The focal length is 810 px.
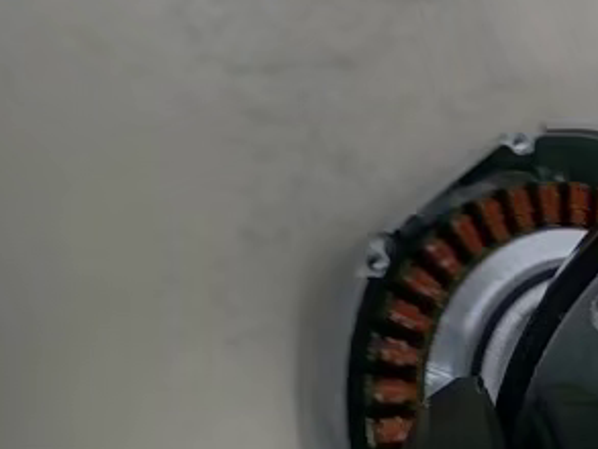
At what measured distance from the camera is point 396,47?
156 mm

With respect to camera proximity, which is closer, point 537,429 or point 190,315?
point 537,429

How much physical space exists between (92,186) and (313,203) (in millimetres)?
36

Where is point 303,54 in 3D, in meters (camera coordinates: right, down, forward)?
(0.001, -0.030, 0.151)

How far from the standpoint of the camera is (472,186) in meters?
0.143

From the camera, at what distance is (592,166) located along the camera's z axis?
0.467 feet

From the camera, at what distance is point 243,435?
130 mm

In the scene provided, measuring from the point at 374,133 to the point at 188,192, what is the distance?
0.036m

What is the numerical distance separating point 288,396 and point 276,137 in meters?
0.046

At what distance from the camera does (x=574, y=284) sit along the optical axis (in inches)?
3.24

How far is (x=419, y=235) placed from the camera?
14.0 centimetres

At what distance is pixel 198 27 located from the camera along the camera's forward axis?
0.483 feet

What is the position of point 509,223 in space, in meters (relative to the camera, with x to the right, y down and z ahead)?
(0.037, 0.000, 0.138)

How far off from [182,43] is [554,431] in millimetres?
99

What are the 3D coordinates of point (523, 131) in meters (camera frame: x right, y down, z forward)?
(0.045, -0.018, 0.158)

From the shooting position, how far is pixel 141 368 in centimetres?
13.0

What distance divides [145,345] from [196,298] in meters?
0.011

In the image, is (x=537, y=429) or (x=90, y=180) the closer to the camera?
(x=537, y=429)

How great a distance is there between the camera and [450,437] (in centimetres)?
7.4

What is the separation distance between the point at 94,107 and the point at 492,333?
0.076 m
